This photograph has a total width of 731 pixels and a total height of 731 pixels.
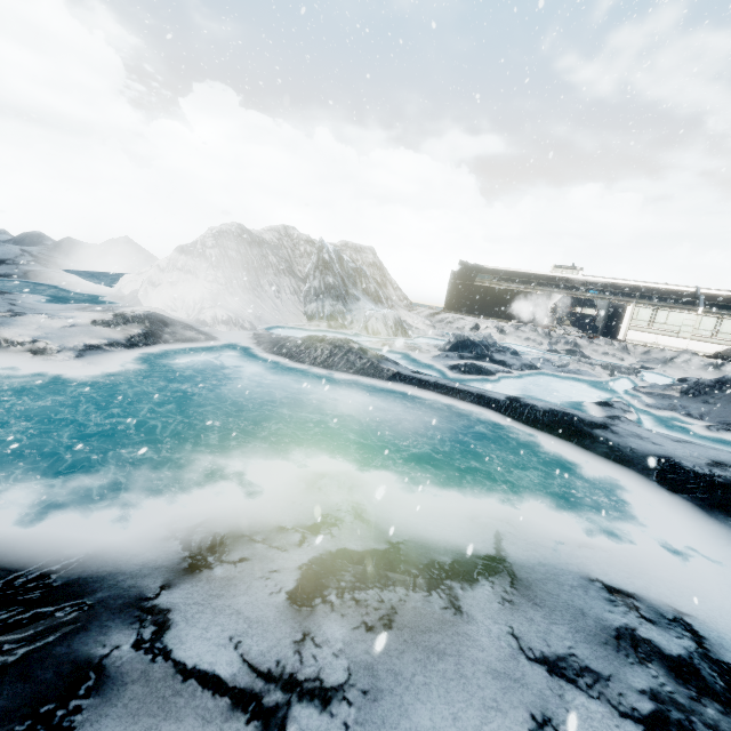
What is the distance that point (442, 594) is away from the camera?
3.67 meters

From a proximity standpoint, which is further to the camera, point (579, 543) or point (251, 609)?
point (579, 543)

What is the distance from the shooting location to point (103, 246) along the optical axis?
44188 millimetres

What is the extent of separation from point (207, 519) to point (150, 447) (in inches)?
106

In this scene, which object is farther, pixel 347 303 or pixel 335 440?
pixel 347 303

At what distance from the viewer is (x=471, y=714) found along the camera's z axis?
2.67 metres

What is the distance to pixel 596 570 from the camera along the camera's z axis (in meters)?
4.73

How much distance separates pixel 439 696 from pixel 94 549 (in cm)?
381

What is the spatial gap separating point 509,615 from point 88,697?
347 cm

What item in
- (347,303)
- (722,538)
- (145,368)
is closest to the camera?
(722,538)

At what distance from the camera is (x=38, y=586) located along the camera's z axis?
11.0 ft

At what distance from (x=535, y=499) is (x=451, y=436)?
8.74 ft

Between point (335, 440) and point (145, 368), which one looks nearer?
point (335, 440)

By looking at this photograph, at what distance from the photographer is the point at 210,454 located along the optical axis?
6.54m

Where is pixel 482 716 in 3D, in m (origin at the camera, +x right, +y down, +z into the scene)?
(0.85, 2.56, 2.66)

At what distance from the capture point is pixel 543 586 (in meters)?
4.14

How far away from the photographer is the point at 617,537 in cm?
574

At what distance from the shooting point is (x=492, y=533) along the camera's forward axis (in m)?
5.15

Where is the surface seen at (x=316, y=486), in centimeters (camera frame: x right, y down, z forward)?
(-75, 187, 568)

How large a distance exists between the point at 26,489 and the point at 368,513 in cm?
477

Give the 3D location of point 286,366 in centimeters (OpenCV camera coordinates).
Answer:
(-268, 2, 1235)

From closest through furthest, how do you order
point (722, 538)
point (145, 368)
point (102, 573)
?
point (102, 573)
point (722, 538)
point (145, 368)

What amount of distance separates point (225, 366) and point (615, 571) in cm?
1091
